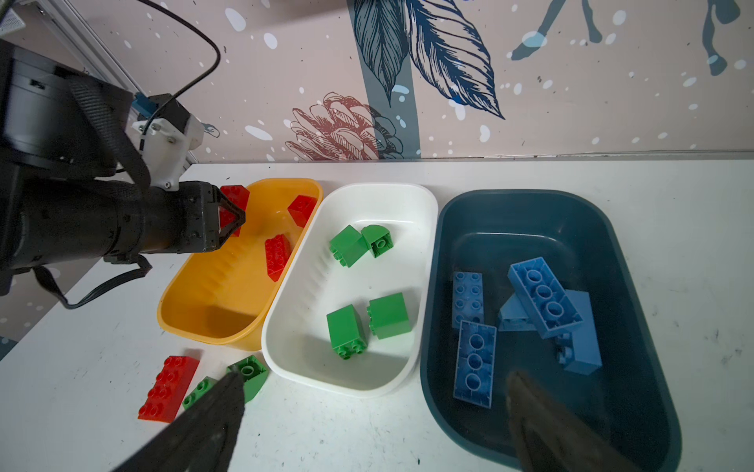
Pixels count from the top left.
To place the dark teal tub at (498, 228) at the white container at (320, 287), which direction across the image would it travel, left or right?
left
As seen in the frame, should the small blue brick at (475, 362) be carried up or down to reach the white container at (320, 287)?
up
In the frame, is the small blue brick at (475, 362) to the right or to the left of the white container at (320, 287)?
right
The small blue brick at (475, 362) is the goal; which way does the white container at (320, 287) move relative to the camera: farther or closer?
closer
